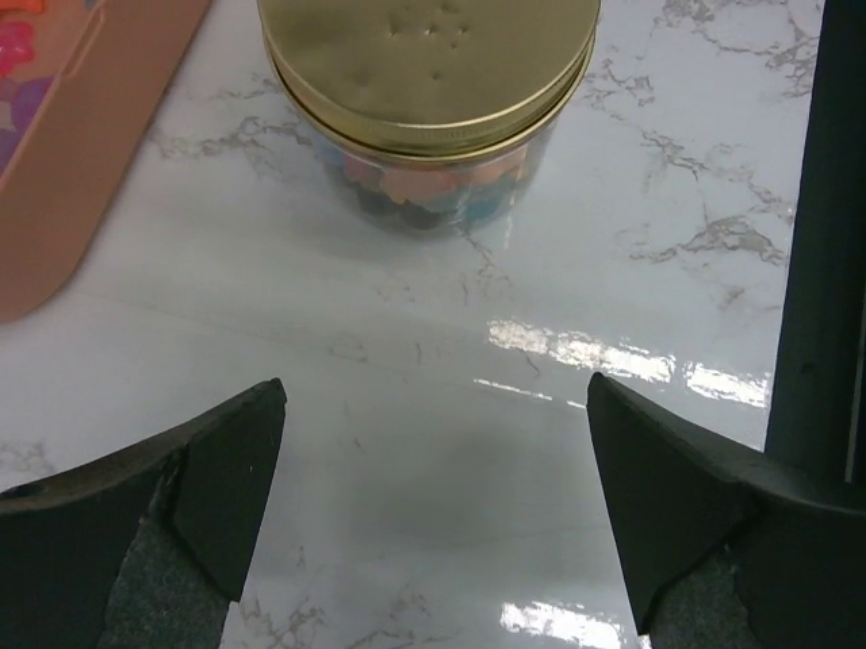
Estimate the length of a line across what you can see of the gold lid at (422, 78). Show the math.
Real size: about 7.0 cm
Edges: (283, 78), (578, 78)
Apparent size = 578 - 283 = 295 px
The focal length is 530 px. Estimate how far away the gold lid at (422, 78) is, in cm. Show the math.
Distance = focal length * real size / apparent size = 530 * 7.0 / 295 = 12.6 cm
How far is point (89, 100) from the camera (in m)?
0.160
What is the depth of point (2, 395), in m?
0.175
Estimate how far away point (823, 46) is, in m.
0.199
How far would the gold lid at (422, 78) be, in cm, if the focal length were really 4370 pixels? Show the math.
Distance = focal length * real size / apparent size = 4370 * 7.0 / 295 = 103.7 cm
